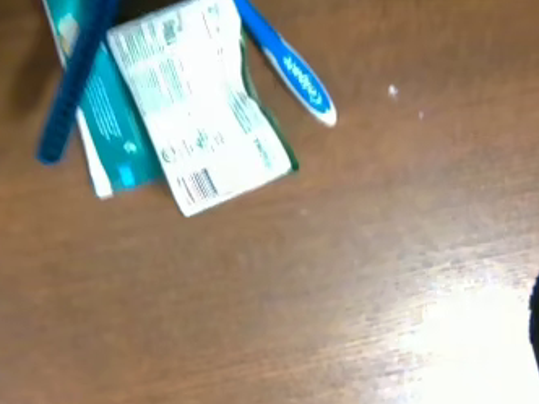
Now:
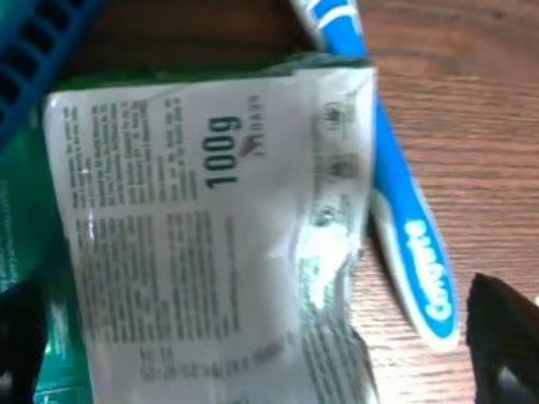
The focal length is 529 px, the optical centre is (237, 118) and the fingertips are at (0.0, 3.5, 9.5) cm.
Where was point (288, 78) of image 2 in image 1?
[188, 1]
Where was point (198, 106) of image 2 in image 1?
[158, 20]
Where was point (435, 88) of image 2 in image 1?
out of view
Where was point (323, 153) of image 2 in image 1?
[210, 25]
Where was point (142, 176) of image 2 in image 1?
[145, 50]
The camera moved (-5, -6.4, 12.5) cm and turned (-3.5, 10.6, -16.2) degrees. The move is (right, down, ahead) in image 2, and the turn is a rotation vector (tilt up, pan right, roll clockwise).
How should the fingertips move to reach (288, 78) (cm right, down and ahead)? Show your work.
Same point in image 1: (188, 1)
Lens distortion: small
With the camera's turn undone = (188, 1) rotated by (3.5, -10.6, 16.2) degrees = (128, -61)
Disparity in x = 128 - 288 = -160 px
Pixels from centre = 128 - 237 = -109 px
Depth = (focal length * move right - pixels from centre * move ahead) / disparity = (529 * (-5) - (-109) * 12.5) / (-160) = (-2645 - (-1362.5)) / (-160) = -1282.5 / (-160) = 8.0 cm
Right of the camera = (x - centre x) * depth / focal length = (288 - 237) * 8.0 / 529 = 0.8 cm
Down from the camera = (y - centre y) * depth / focal length = (78 - 118) * 8.0 / 529 = -0.6 cm
From the fingertips = (right, down, depth) - fingertips = (0.8, -0.6, 8.0) - (0.0, 3.5, 9.5) = (0.8, -4.1, -1.5) cm
Between the fingers? no
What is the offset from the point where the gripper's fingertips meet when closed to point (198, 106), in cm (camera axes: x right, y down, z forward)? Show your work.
Same point in image 1: (158, 20)
Lens distortion: small
With the camera's turn undone = (158, 20) rotated by (3.5, -10.6, 16.2) degrees = (91, -52)
Disparity in y = -52 - 106 = -158 px
Pixels from centre = -52 - 118 = -170 px
Depth = (focal length * move down - pixels from centre * move ahead) / disparity = (529 * (-6.4) - (-170) * 12.5) / (-158) = (-3385.6 - (-2125)) / (-158) = -1260.6 / (-158) = 8.0 cm
Right of the camera = (x - centre x) * depth / focal length = (198 - 237) * 8.0 / 529 = -0.6 cm
Down from the camera = (y - centre y) * depth / focal length = (106 - 118) * 8.0 / 529 = -0.2 cm
From the fingertips = (right, down, depth) - fingertips = (-0.6, -0.2, 8.0) - (0.0, 3.5, 9.5) = (-0.6, -3.7, -1.5) cm
Between the fingers? no
